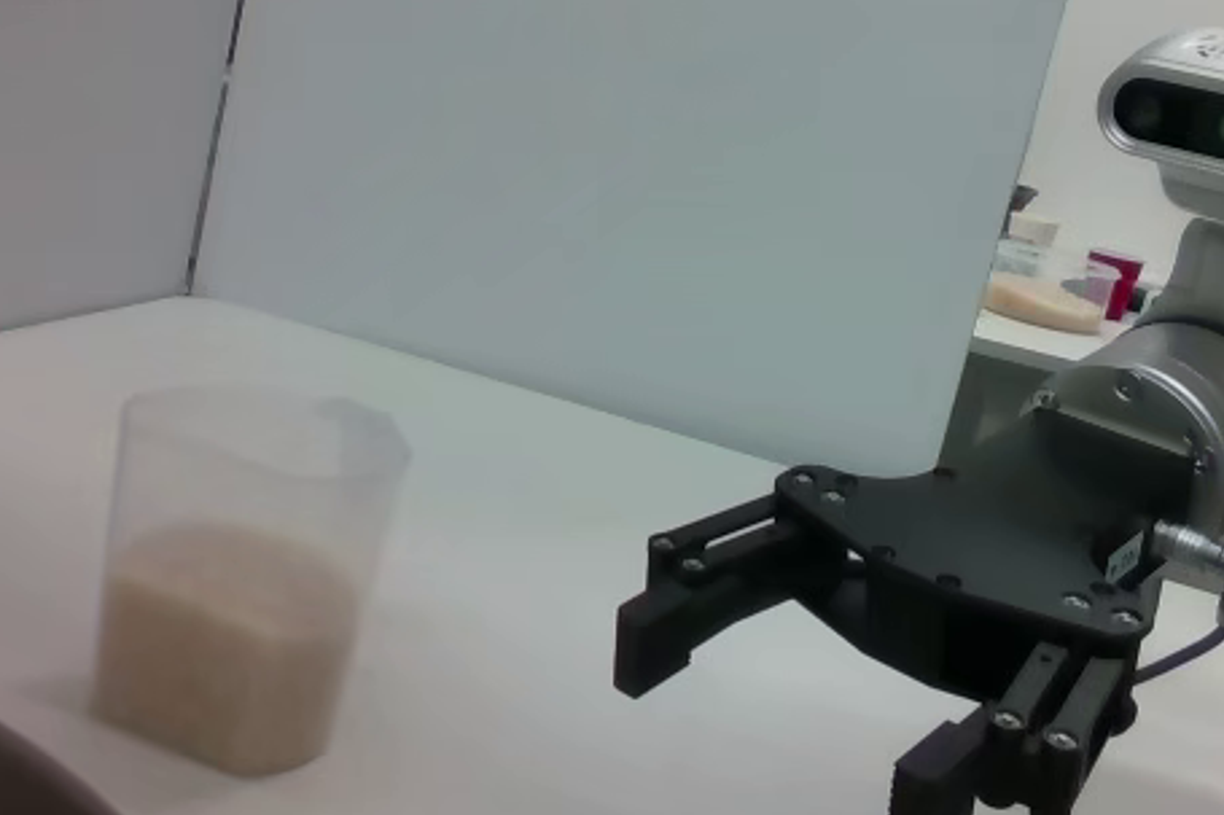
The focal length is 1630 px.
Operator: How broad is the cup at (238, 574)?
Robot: 6.2 cm
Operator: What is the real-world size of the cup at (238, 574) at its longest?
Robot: 9.2 cm
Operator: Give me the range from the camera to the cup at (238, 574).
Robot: 37.4 cm
